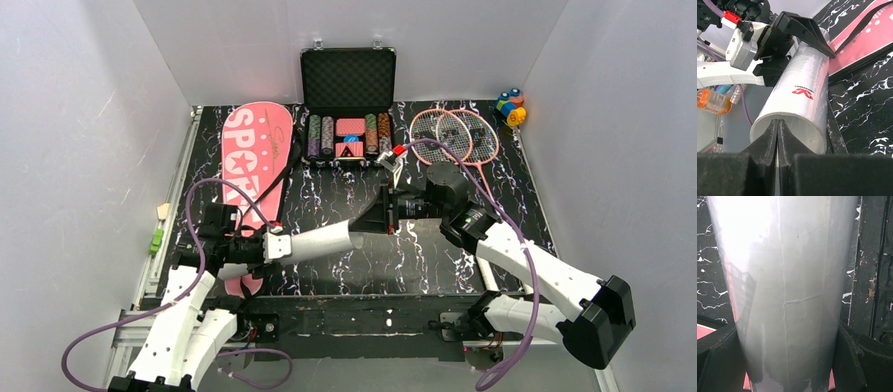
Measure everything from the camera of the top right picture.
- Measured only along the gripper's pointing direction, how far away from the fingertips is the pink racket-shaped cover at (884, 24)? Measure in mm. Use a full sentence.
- Counting only the direction the gripper points, the pink racket-shaped cover at (884, 24) is ahead of the jaw tips by 310 millimeters.
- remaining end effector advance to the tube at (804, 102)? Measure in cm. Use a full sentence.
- Only counting the approach direction, the tube at (804, 102) is forward of the fingertip plane by 1.5 centimeters.
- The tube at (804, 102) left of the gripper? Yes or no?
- No.
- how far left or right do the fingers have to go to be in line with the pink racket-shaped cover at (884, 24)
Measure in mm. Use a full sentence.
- The arm's lateral step to align the jaws with the pink racket-shaped cover at (884, 24) is 240 millimeters right.
